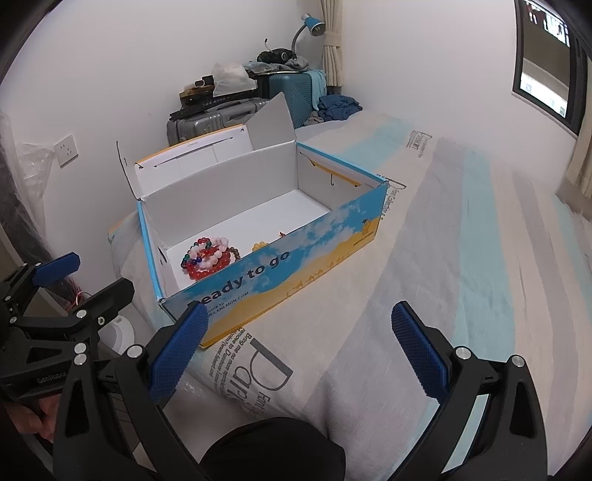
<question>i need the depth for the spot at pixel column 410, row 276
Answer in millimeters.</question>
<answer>351</answer>
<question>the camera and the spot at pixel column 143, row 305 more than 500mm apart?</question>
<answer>nope</answer>
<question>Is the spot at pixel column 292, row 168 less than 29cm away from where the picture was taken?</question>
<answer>nope</answer>
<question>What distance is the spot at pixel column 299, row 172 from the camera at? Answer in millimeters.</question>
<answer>495</answer>
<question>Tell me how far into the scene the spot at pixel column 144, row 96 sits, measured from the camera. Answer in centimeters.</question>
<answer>61.5</answer>
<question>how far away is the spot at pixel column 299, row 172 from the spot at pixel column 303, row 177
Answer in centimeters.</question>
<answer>1.7</answer>
